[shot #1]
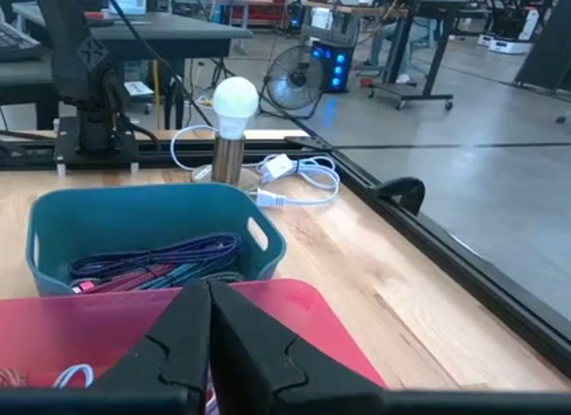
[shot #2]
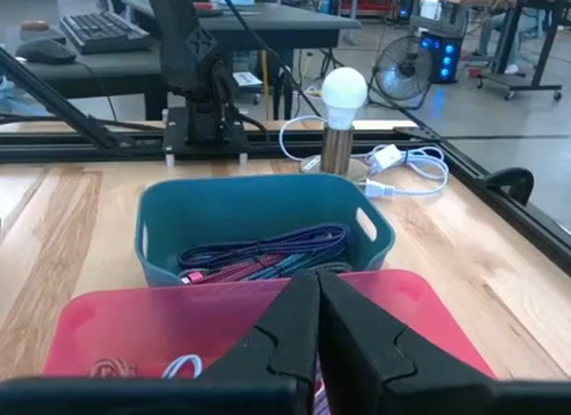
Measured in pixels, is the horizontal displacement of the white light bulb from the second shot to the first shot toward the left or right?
left

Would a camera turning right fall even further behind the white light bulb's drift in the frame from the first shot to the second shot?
no

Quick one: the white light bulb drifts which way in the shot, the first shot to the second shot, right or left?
right

